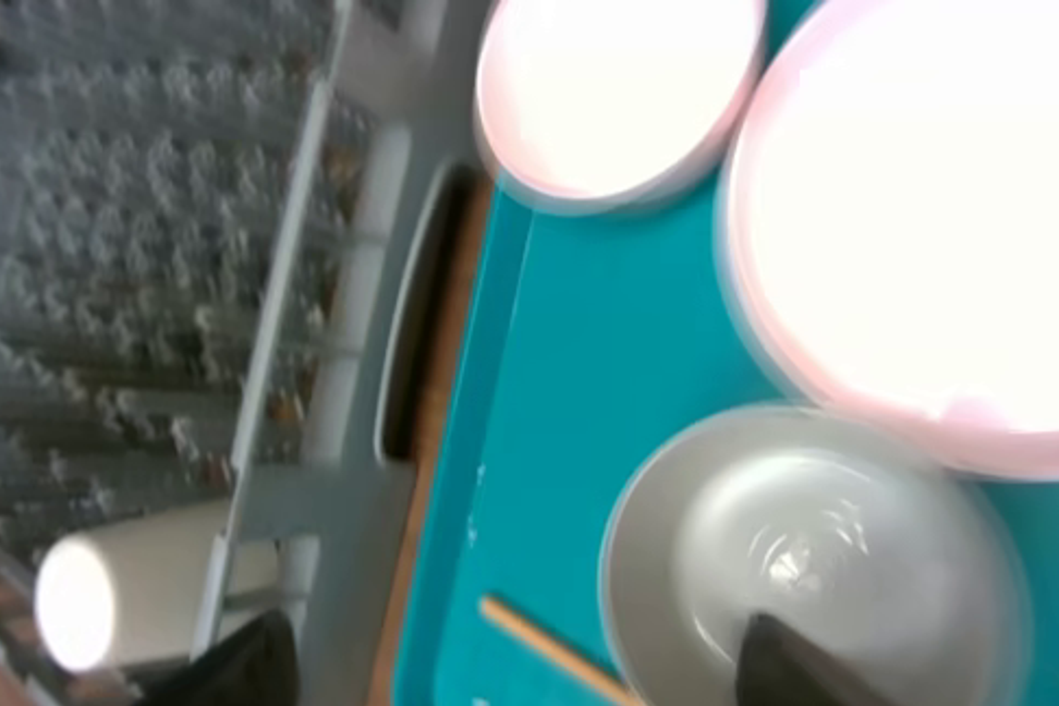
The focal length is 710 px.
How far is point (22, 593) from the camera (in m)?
0.450
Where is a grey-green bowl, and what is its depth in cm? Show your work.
Position in the image: (826, 569)
Edges: (602, 611), (1015, 555)
Size in the image = sqrt((1015 - 602)^2 + (611 - 555)^2) = 417 px
Actual size ≈ 13.7 cm
Distance from the camera = focal length * actual size / size in the image = 710 * 13.7 / 417 = 23.3 cm
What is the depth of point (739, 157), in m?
0.262
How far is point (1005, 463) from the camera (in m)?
0.221
